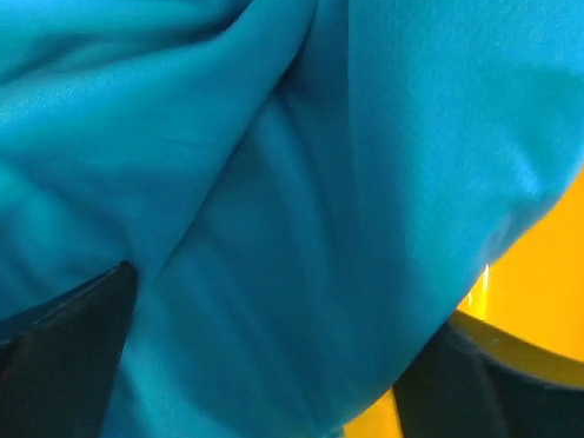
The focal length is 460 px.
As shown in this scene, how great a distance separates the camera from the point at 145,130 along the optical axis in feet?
0.391

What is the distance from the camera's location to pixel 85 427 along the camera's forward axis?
0.111m

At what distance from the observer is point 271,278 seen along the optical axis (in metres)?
0.132

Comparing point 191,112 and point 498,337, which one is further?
point 191,112

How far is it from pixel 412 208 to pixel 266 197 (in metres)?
0.046

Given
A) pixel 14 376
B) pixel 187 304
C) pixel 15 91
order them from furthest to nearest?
pixel 187 304
pixel 15 91
pixel 14 376

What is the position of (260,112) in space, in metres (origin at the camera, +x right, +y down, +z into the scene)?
(-0.008, -0.028, 0.122)

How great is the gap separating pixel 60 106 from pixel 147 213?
3.6 centimetres

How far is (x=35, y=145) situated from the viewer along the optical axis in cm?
11.8

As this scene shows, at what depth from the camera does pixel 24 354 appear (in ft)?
0.273

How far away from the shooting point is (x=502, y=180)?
90mm

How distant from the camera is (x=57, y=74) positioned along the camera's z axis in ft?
0.381

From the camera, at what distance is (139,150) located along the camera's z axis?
0.121m

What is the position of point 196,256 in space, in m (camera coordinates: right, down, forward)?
(-0.029, 0.011, 0.138)

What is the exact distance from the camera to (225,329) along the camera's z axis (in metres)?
0.139

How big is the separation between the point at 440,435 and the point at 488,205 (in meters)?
0.047

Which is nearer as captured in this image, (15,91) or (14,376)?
(14,376)

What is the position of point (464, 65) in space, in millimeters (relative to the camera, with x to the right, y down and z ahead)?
(31, -27, 83)

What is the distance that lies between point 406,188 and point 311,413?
8.1 cm

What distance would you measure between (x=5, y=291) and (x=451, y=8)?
13.6 cm

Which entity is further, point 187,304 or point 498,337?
point 187,304

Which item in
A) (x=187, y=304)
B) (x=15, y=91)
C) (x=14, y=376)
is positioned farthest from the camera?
(x=187, y=304)

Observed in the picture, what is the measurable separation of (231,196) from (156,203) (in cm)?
2.1
